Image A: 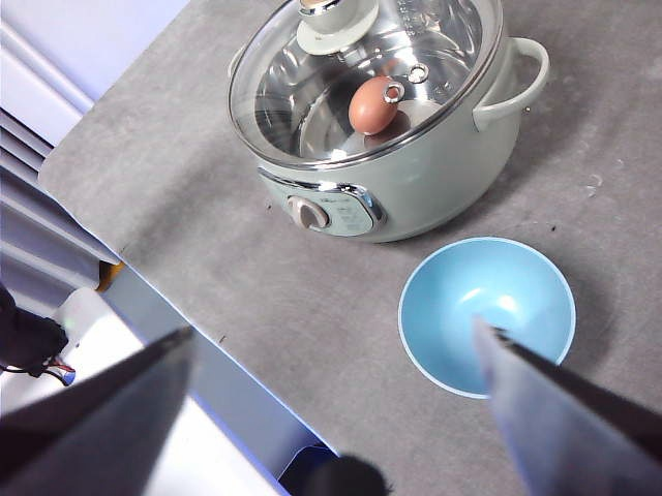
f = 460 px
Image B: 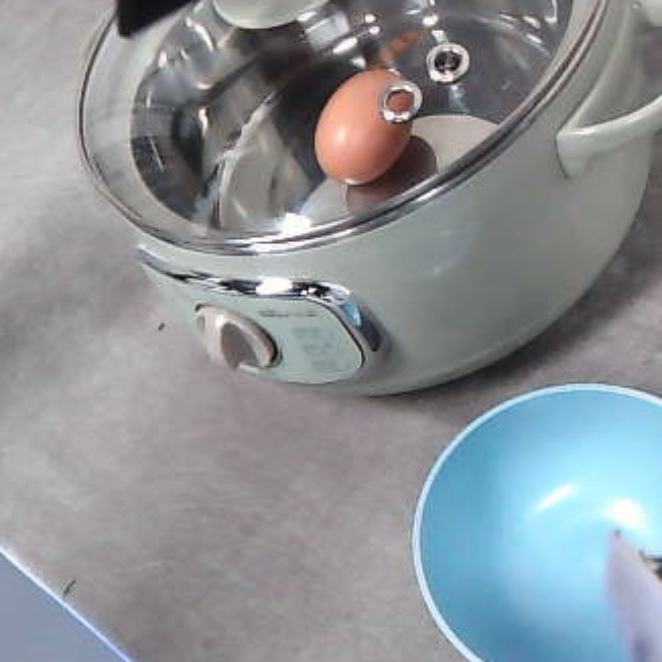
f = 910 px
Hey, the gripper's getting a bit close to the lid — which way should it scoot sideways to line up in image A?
right
